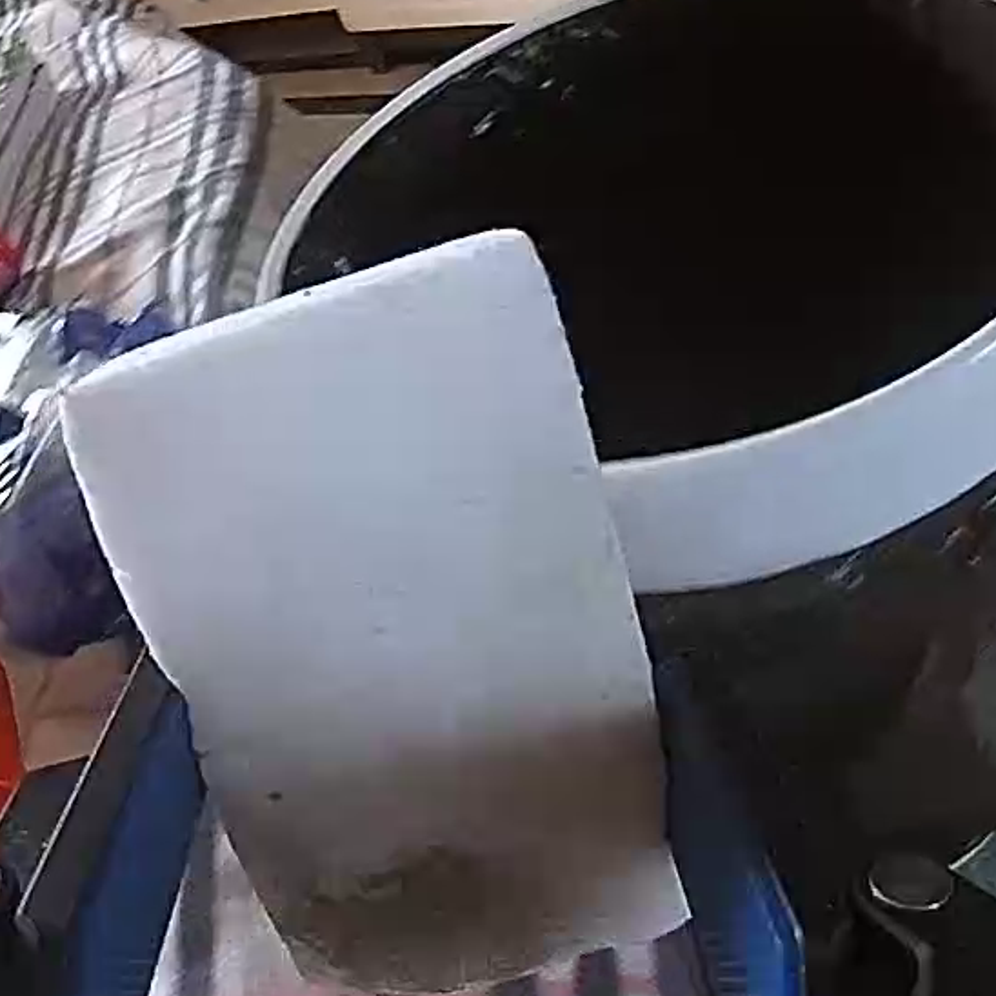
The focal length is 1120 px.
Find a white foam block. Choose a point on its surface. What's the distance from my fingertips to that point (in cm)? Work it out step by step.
Where the fingertips would meet: pixel (429, 688), depth ~ 12.9 cm
White foam block: pixel (378, 553), depth ~ 10.0 cm
Forward = object depth - fingertip depth = 10.0 - 12.9 = -2.9 cm
Right of the fingertips ~ -0.5 cm
Down from the fingertips ~ -2.1 cm
Straight-line distance = sqrt(forward**2 + right**2 + down**2) = sqrt((-2.9)**2 + (-0.5)**2 + (-2.1)**2) = 3.6 cm
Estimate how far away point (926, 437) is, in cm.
15.7
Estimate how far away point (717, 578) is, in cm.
17.1
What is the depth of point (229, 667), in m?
0.102
